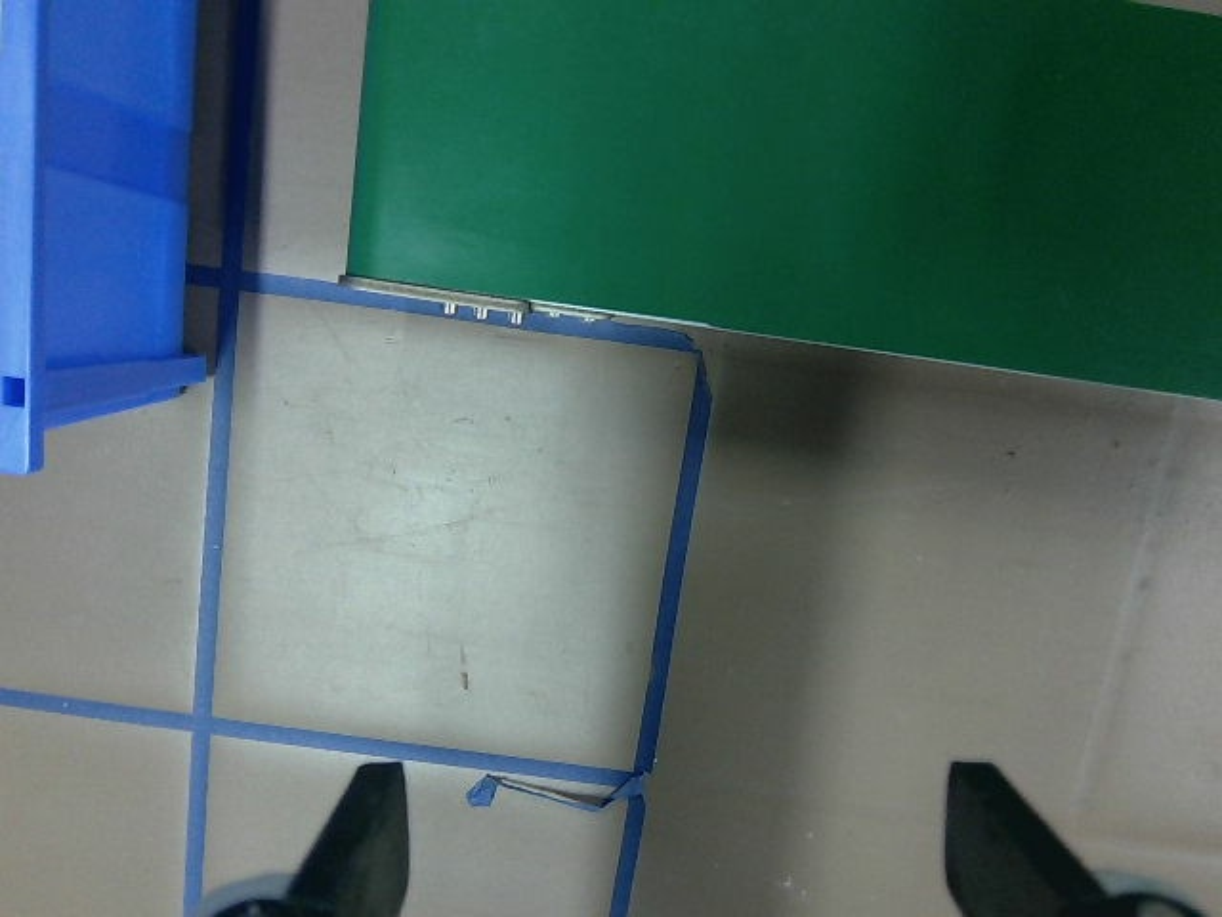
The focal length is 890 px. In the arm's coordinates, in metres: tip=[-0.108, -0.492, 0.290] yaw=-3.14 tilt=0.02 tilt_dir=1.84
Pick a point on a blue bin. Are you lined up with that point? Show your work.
Blue bin: pixel (96, 71)
Spot straight below the gripper: (641, 498)
Offset right in the image ≈ -0.209 m
Offset up in the image ≈ 0.187 m
Image right, in the arm's axes = (cos(yaw), sin(yaw)) = (cos(-3.14), sin(-3.14)) = (-1.000, -0.002)
Image up, in the arm's axes = (-sin(yaw), cos(yaw)) = (0.002, -1.000)
Move = offset right · image right + offset up · image up = -0.209 · (-1.000, -0.002) + 0.187 · (0.002, -1.000) = (0.209, -0.187) m
New position = tip + move = (-0.108, -0.492) + (0.209, -0.187) = (0.101, -0.679) m
Length of the move = √(0.209² + (-0.187)²) = 0.280 m
Lined up (within 0.02 m)? 0.280 ≥ 0.02, so no
